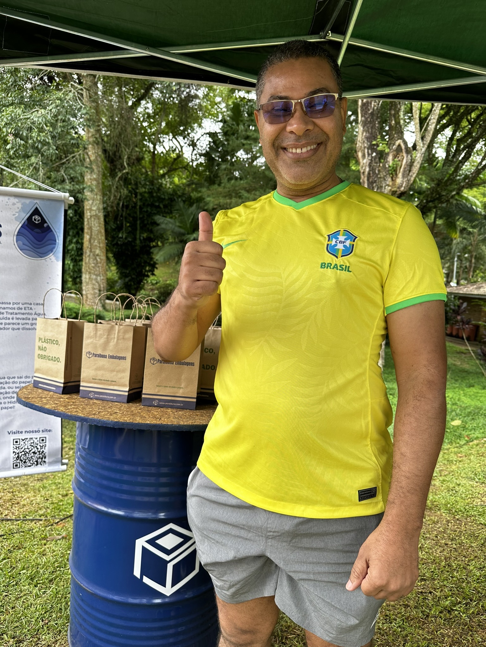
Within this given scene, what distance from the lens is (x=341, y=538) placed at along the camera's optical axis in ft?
4.65

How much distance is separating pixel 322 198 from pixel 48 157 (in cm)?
920

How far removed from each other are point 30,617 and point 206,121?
636 inches

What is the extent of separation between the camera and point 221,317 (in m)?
1.64

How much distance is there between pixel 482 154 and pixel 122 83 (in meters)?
9.82

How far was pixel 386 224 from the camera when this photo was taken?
1.40m

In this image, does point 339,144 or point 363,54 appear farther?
point 363,54

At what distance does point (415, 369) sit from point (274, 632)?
2.17m

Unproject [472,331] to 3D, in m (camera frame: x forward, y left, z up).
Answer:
(16.27, -7.52, -0.25)

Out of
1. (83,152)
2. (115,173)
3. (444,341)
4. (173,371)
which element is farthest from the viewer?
(115,173)

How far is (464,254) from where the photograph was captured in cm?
3038

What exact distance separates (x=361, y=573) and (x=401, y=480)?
26 centimetres

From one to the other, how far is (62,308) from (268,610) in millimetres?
2224

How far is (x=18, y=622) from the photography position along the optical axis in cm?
270

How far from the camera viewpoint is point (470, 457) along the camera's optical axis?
19.9ft

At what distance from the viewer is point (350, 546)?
1.42 meters

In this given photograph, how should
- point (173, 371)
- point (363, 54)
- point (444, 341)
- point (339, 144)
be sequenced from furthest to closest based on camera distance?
1. point (363, 54)
2. point (173, 371)
3. point (339, 144)
4. point (444, 341)

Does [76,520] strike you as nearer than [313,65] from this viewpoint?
No

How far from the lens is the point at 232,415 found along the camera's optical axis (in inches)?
60.0

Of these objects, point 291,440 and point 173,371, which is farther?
point 173,371

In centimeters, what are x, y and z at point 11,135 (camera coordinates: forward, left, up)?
(932, 434, 354)

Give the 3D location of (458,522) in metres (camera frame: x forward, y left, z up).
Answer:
(4.29, -1.85, -1.71)

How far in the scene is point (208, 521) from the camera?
159 cm
